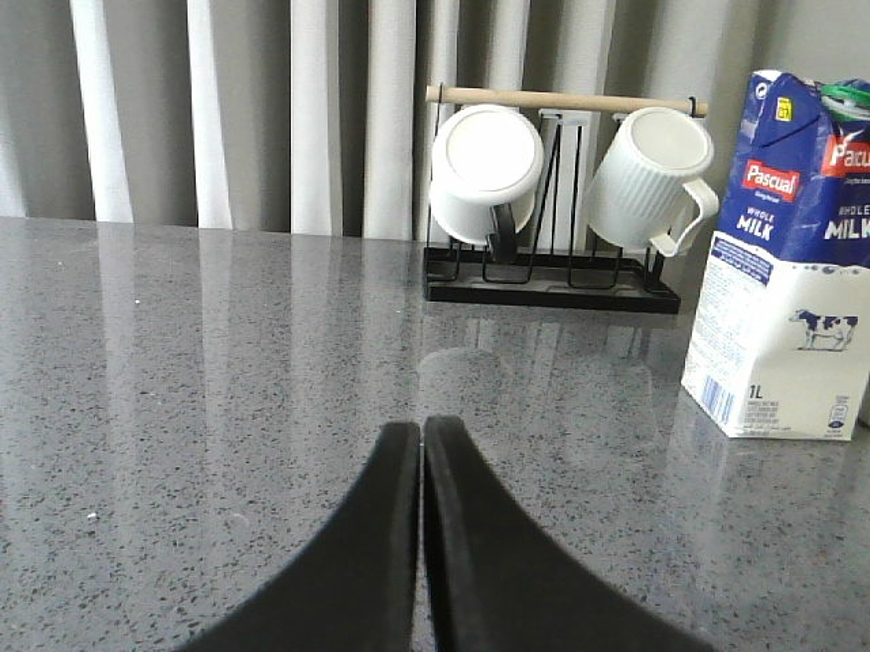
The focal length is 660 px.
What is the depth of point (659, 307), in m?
0.58
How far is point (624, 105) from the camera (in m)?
0.58
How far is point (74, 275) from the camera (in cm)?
59.7
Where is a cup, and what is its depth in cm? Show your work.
Pixel: (659, 152)
Edges: (627, 248), (693, 120)
Apparent size = sqrt((693 - 627)^2 + (248 - 120)^2) = 144 px
Physical size ≈ 11.6 cm
Distance = focal length * physical size / apparent size = 660 * 11.6 / 144 = 53.2 cm
